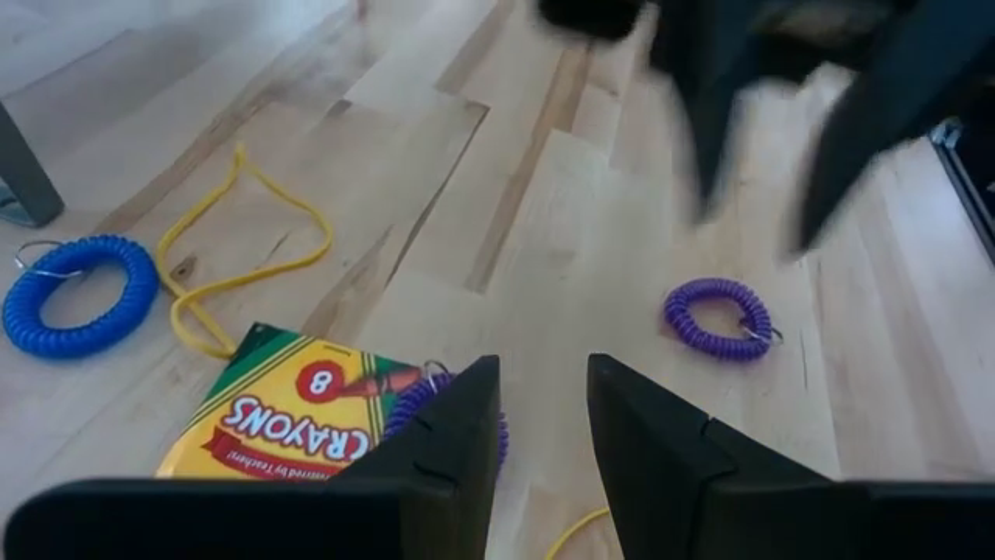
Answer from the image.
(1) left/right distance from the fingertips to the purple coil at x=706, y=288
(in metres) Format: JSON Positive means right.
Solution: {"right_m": 0.098}
